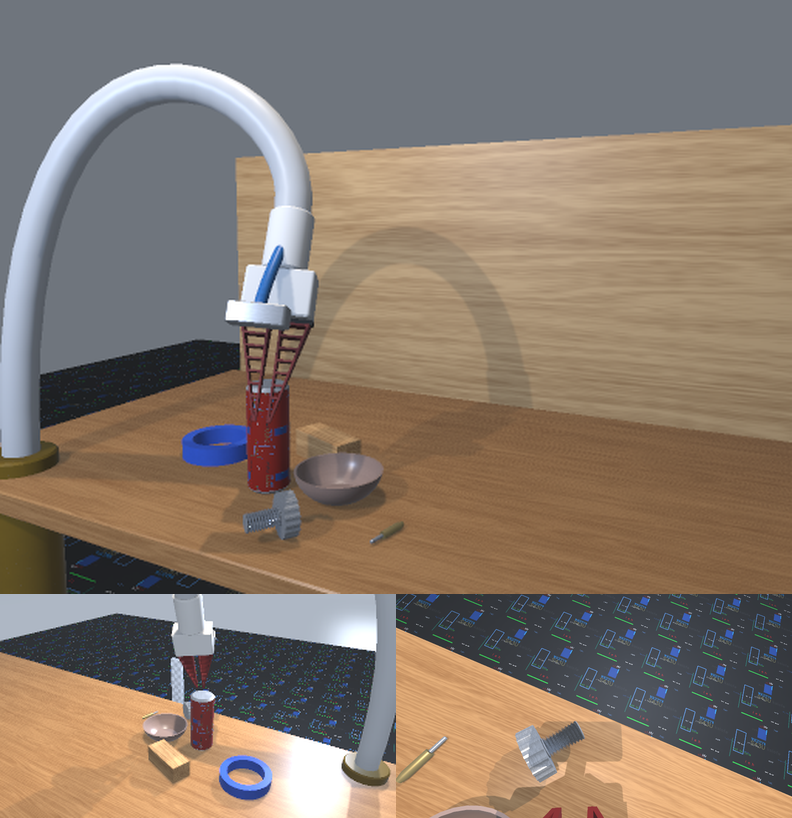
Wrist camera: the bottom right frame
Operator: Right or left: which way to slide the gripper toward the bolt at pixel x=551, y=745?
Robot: Left.
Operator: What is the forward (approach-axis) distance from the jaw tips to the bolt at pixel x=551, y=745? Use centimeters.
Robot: 9.1 cm.
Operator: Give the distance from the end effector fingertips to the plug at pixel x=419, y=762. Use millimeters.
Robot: 179 mm.
